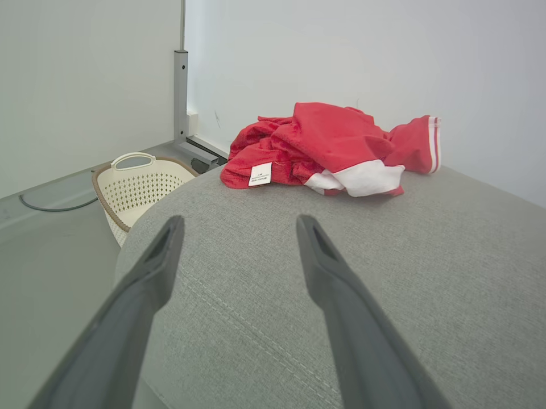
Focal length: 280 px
closer to camera: the cream basket at pixel (140, 188) or pixel (499, 62)?
=> pixel (499, 62)
What is the true 3D distance from the red garment at pixel (327, 142) to the small white tag at pixel (259, 174)? Use cm.
=> 8.4 cm
Which one is closer to the lens, the pale wall at pixel (442, 69) or the grey metal post at pixel (180, 97), in this image?
=> the pale wall
I'd like the distance from the camera to the small white tag at pixel (259, 174). Use cm.
=> 32.5 cm
how far is the grey cushion at pixel (442, 272) from the grey metal post at pixel (180, 97) in real life
Use cm.
=> 92.5 cm
For this photo, is the grey cushion at pixel (442, 272) or the red garment at pixel (327, 142) closer to the camera?
=> the grey cushion
In this picture, how far from the camera is pixel (257, 51)? Use cm.
=> 83.5 cm
How far is pixel (429, 32) from where the picture was taken? Use cm.
=> 62.6 cm
